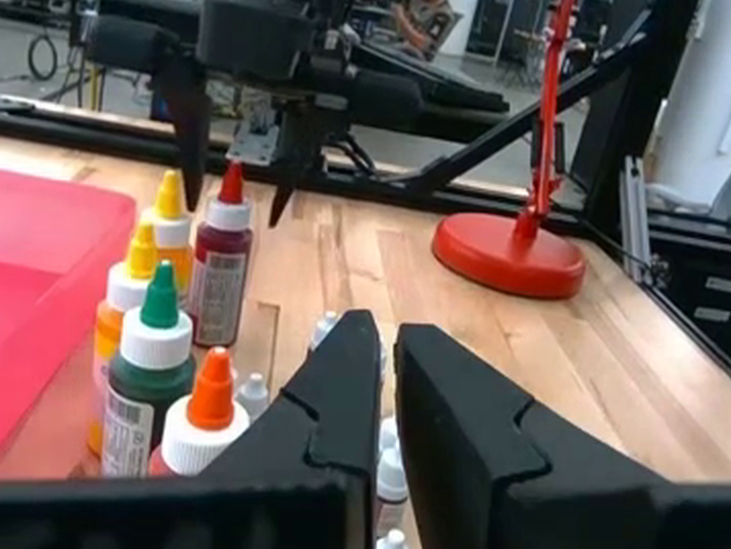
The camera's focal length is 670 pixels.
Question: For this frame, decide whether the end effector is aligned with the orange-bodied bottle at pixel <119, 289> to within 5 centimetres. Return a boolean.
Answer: False

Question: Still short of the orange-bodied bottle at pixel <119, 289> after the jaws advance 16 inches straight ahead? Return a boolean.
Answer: False

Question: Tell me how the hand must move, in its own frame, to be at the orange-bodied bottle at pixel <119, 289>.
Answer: 10.4 centimetres to the left; 6.9 centimetres down; 16.4 centimetres forward

